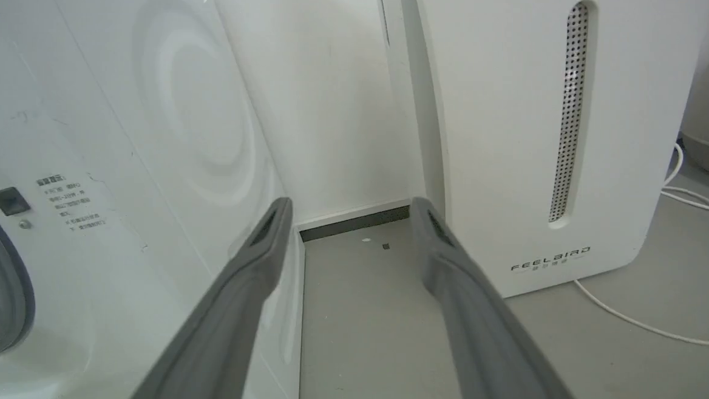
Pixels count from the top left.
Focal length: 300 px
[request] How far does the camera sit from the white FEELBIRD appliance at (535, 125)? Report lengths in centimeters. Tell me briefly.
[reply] It's about 38.9 cm away.
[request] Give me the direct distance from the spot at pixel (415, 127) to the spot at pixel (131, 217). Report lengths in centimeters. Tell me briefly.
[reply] My estimate is 36.5 cm.
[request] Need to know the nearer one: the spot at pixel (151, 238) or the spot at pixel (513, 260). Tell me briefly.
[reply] It's the spot at pixel (151, 238).
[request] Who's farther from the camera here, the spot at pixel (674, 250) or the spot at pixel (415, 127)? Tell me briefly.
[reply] The spot at pixel (674, 250), by depth.
